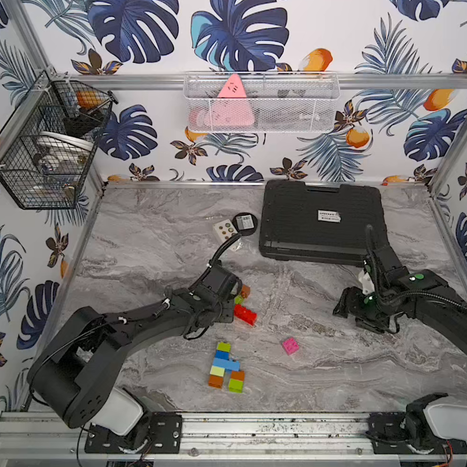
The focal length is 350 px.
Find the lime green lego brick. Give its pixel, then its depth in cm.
(235, 386), 80.8 cm
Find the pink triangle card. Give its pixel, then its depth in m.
(230, 109), 0.925 m
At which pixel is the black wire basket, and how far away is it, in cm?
(41, 157), 84.8 cm
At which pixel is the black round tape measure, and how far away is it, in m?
(245, 223), 1.113 m
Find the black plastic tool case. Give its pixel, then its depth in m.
(296, 221), 1.052 m
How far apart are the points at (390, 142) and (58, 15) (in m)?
0.986
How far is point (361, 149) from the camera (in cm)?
116.2
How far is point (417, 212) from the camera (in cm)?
117.7
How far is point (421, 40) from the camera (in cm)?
88.5
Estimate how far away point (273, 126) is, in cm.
93.0
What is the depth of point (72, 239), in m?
1.109
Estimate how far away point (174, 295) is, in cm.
65.1
